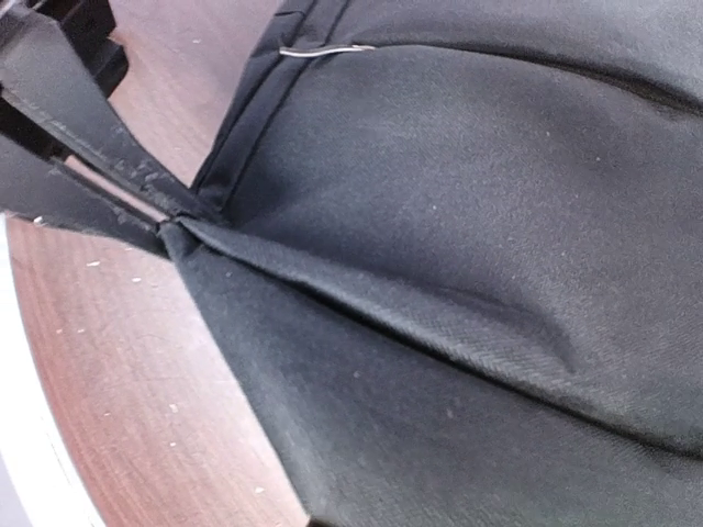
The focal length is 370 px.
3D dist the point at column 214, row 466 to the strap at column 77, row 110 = 19 cm.
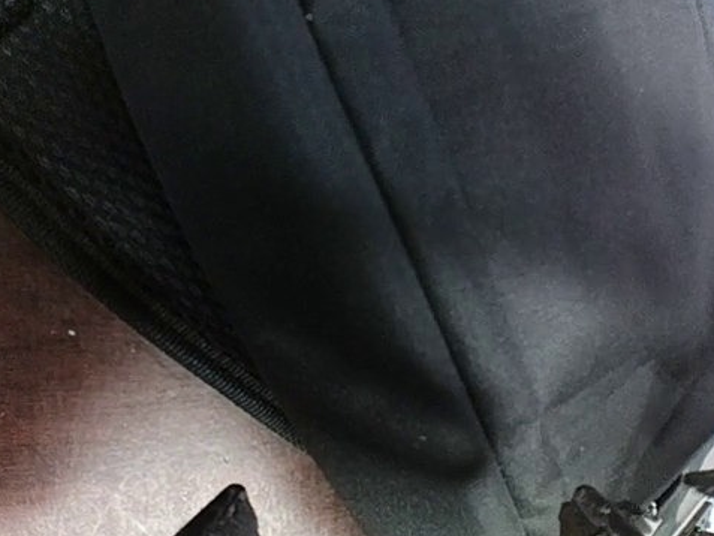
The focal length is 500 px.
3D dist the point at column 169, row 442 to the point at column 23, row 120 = 10 cm.
